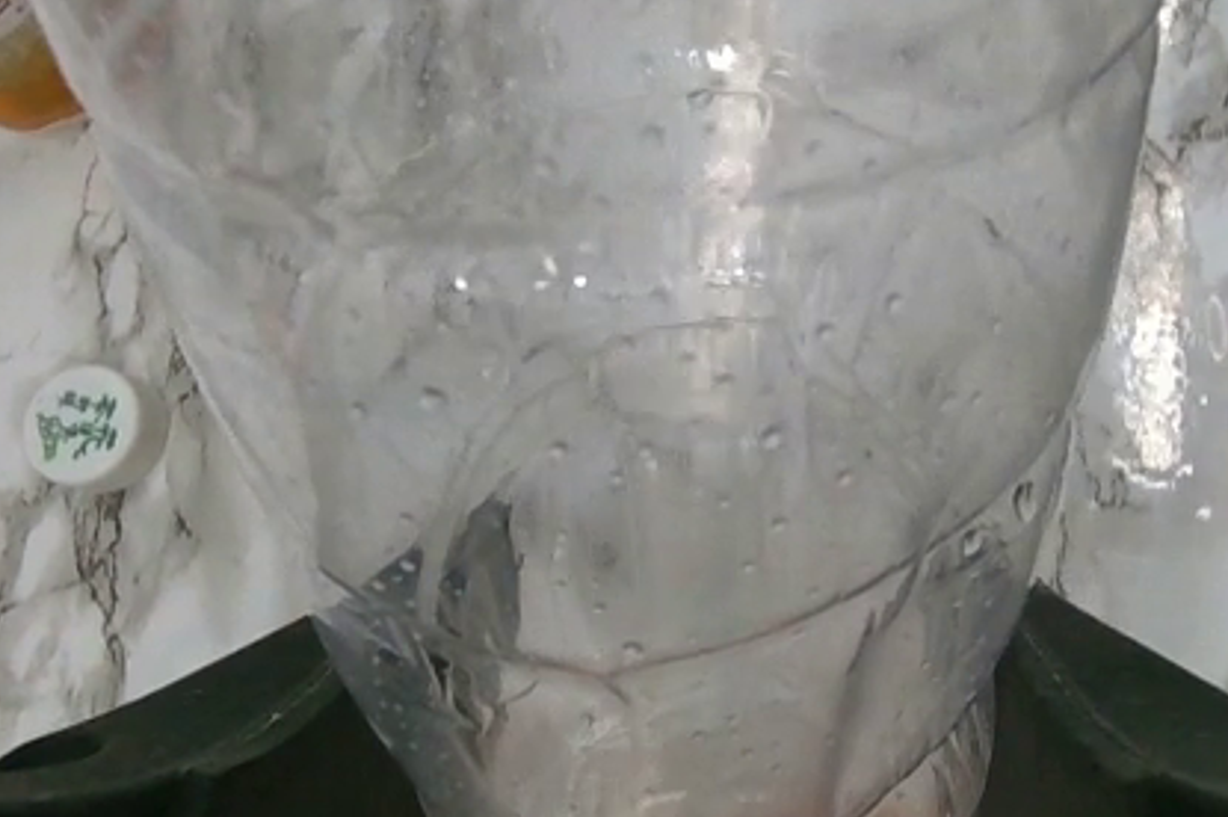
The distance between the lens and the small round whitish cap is 273 millimeters.
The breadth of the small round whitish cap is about 33 millimeters.
